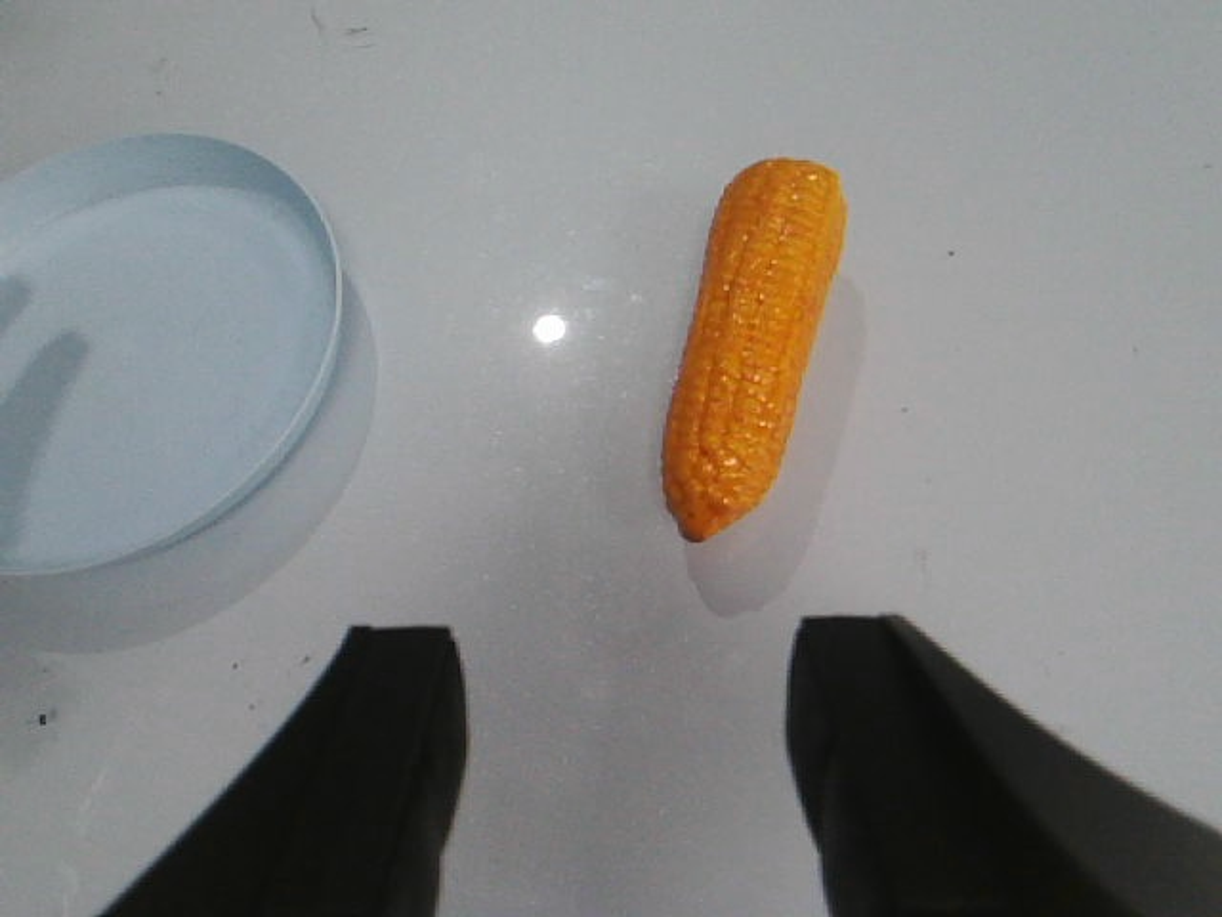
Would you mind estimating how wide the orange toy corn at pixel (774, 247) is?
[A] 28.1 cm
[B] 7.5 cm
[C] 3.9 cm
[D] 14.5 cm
C
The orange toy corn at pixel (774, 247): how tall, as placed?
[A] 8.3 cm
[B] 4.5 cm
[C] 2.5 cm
B
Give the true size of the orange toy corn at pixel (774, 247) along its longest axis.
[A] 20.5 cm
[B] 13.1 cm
B
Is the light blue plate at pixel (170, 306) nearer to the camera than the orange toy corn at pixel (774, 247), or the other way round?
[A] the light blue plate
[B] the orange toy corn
B
